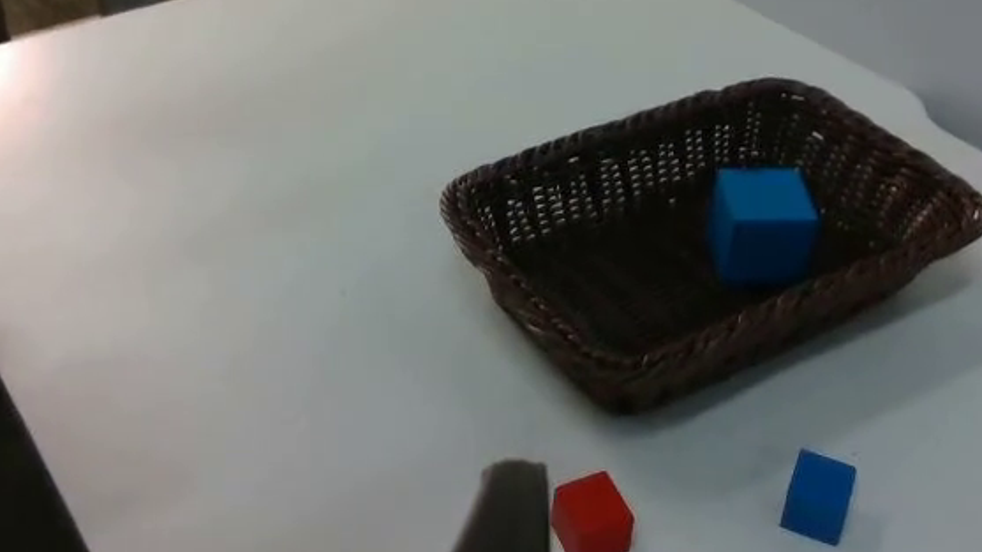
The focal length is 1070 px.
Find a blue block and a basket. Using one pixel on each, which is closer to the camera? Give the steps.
Blue block: at (818, 494), depth ≈ 51.7 cm
Basket: at (580, 230), depth ≈ 69.2 cm
Comparison: 51.7 < 69.2
Answer: blue block
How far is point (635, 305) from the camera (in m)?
0.64
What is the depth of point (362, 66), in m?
0.88
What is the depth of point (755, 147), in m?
0.75
